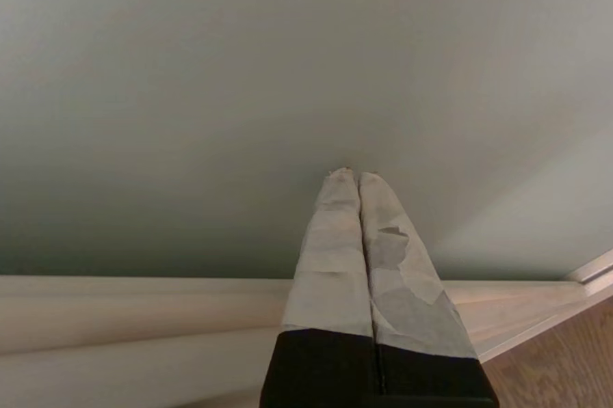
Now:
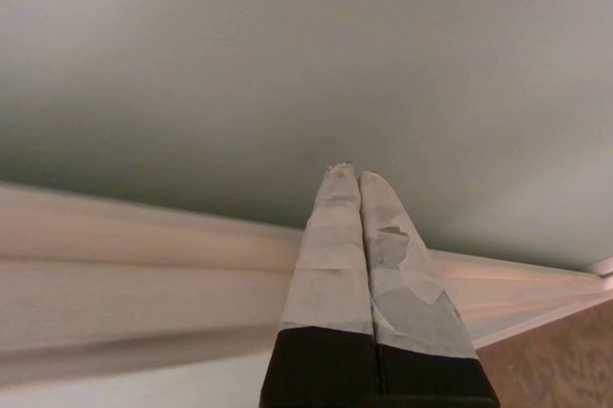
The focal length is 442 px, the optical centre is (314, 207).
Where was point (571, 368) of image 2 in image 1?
[524, 398]
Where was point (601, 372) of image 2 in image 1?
[551, 400]
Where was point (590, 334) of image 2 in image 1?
[537, 363]
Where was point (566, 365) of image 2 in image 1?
[519, 395]
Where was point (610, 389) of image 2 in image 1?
out of view
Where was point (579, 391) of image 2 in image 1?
out of view
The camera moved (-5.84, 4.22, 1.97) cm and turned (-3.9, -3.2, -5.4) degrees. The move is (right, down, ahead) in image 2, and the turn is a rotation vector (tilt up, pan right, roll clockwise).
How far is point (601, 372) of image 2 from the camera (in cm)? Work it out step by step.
Match in image 1: (551, 400)
Lens distortion: small
Corrected for the turn = (551, 400) rotated by (3.9, 3.2, 5.4) degrees = (558, 393)
Disparity in x = 558 − 601 = -43 px
Pixels from centre = 558 − 314 = 244 px
Depth = (focal length × move right − pixels from centre × move ahead) ÷ disparity = (442 × (-5.84) − 244 × 1.97) ÷ (-43) = (-2581.28 − 480.68) ÷ (-43) = -3061.96 ÷ (-43) = 71.2 cm
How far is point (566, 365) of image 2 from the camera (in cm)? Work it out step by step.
Match in image 1: (519, 395)
Lens distortion: small
Corrected for the turn = (519, 395) rotated by (3.9, 3.2, 5.4) degrees = (526, 384)
Disparity in x = 526 − 566 = -40 px
Pixels from centre = 526 − 314 = 212 px
Depth = (focal length × move right − pixels from centre × move ahead) ÷ disparity = (442 × (-5.84) − 212 × 1.97) ÷ (-40) = (-2581.28 − 417.64) ÷ (-40) = -2998.92 ÷ (-40) = 75.0 cm
